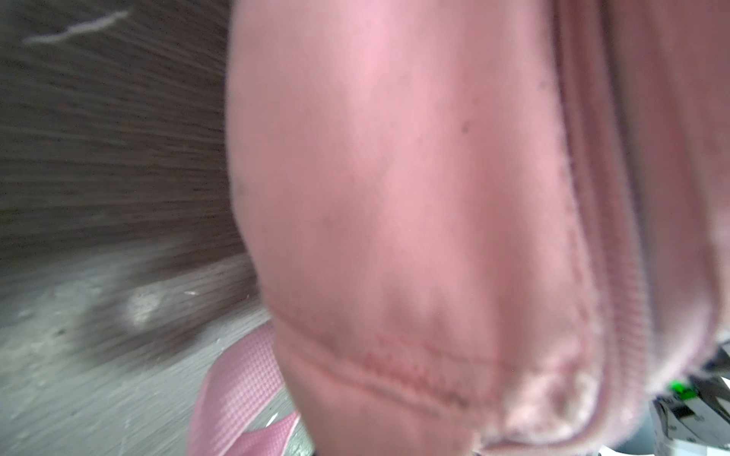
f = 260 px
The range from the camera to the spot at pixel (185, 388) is 4.5 inches.
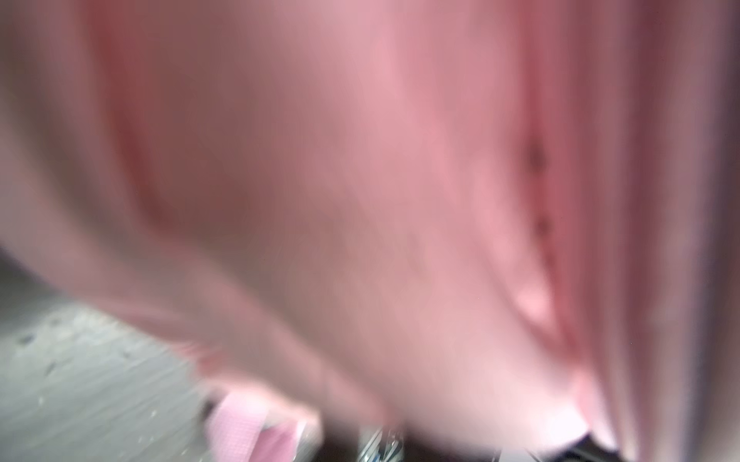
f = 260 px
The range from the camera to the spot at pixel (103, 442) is 3.7 inches.
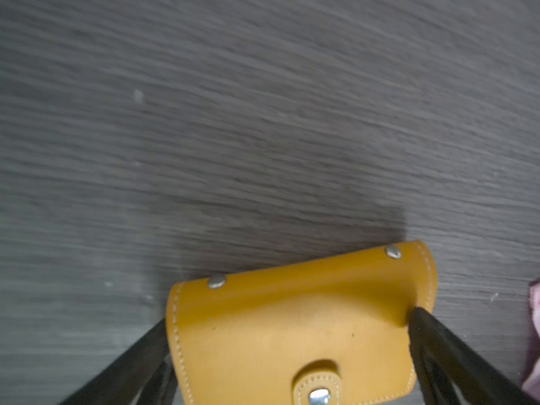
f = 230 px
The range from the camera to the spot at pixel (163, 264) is 3.8 inches.
